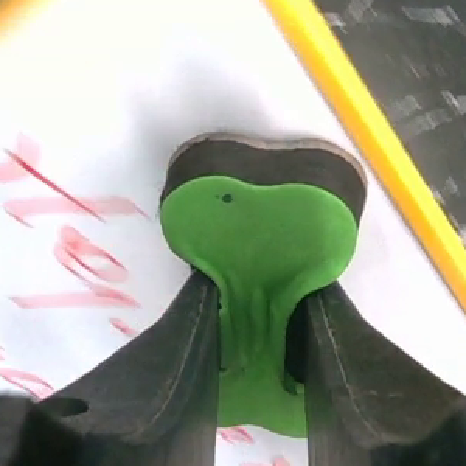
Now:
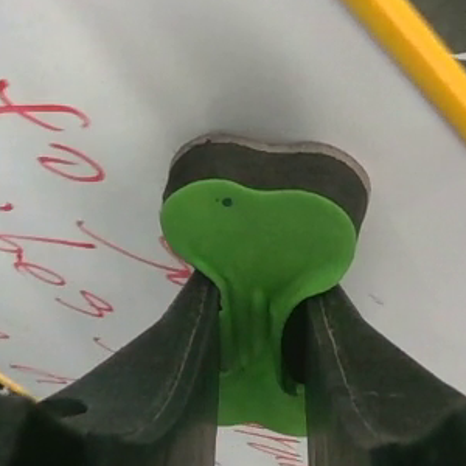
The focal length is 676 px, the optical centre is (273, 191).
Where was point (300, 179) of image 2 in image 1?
moved
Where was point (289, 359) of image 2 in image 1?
moved
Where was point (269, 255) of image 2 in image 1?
moved
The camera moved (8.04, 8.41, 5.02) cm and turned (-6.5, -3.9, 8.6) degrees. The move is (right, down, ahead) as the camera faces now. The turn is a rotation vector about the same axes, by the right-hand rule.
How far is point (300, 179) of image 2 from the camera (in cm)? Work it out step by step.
Same point in image 1: it moved, so can't triangulate
Estimated depth: about 11.7 cm
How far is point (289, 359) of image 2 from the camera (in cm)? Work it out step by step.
Same point in image 1: it moved, so can't triangulate
Estimated depth: about 13.0 cm
